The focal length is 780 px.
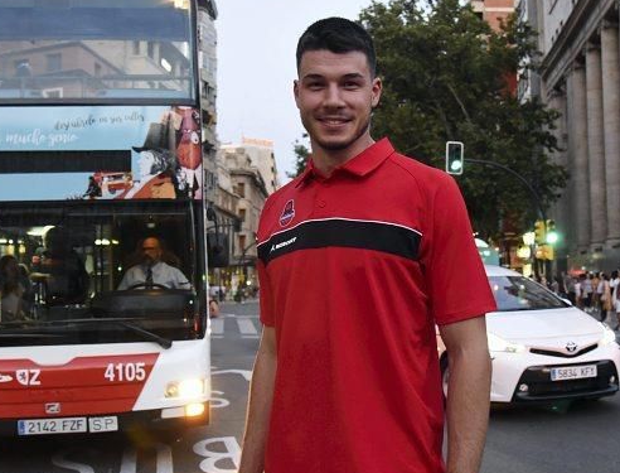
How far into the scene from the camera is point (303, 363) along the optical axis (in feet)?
6.21

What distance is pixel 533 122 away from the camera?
3857cm

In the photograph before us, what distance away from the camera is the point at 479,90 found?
38.2 meters

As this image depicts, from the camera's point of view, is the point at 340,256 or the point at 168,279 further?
the point at 168,279

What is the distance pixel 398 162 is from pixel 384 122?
35.8 meters

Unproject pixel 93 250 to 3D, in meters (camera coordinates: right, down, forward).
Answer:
(-1.80, 0.12, 6.36)

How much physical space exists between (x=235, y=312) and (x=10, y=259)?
34715 mm

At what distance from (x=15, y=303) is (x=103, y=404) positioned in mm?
1097

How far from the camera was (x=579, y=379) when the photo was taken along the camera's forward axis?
8339 mm

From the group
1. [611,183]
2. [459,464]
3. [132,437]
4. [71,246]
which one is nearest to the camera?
[459,464]

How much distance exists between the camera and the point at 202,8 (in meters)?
72.6

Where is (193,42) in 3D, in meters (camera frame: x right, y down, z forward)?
(-1.08, -1.80, 7.13)

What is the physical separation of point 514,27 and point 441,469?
40020 mm

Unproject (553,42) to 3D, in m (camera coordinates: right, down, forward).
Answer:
(14.09, -11.29, 46.44)

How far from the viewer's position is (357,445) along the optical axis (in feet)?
5.93

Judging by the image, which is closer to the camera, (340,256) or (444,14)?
(340,256)

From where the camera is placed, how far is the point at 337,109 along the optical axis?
2.02 meters

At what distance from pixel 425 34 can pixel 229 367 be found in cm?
2647

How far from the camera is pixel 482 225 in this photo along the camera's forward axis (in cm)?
3894

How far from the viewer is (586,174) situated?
4136cm

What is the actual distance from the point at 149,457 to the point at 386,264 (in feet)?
18.4

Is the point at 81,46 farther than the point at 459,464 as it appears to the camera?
Yes

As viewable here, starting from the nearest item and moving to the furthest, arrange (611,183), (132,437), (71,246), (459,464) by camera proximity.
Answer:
(459,464) < (71,246) < (132,437) < (611,183)
